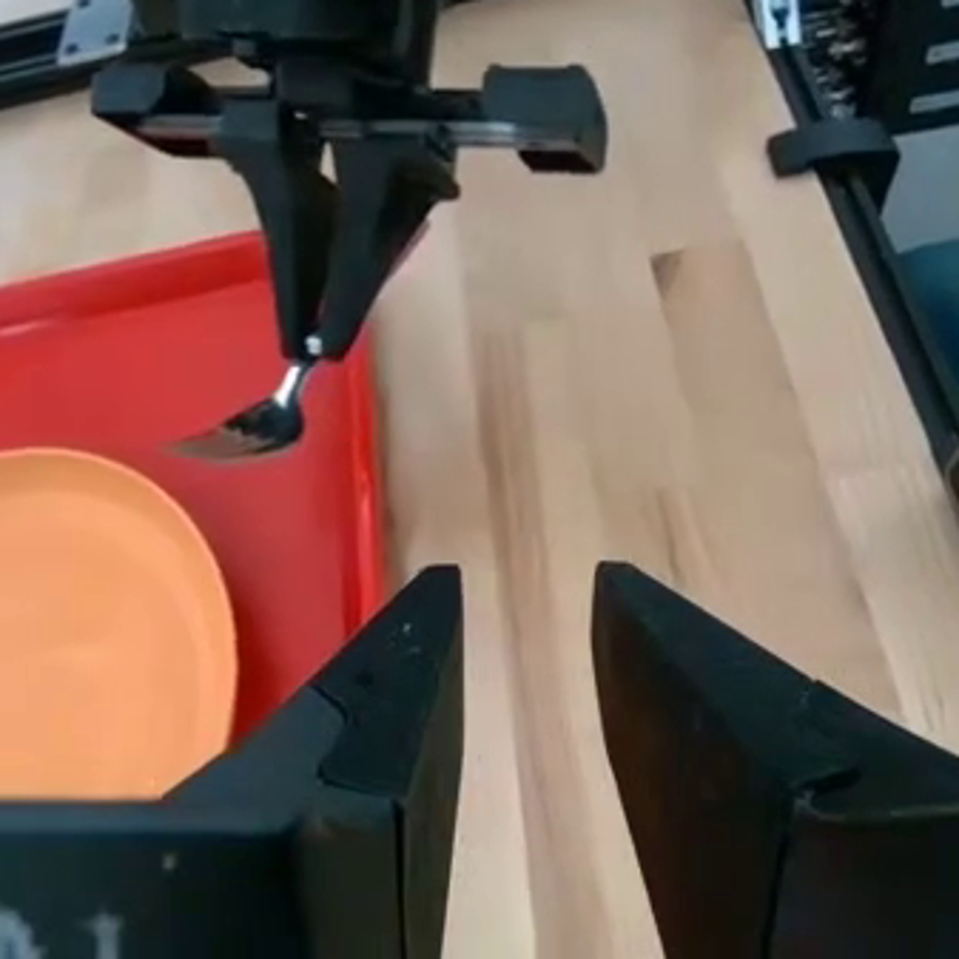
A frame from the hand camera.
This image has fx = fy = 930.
If you cut the photo in half but wanted to keep the part of the tray at (98, 359), which half would you keep, left or right?
1) right
2) left
-> 2
Suppose the tray at (98, 359) gets nudged to the left in the picture; would it end up more centred?
1) yes
2) no
-> 2
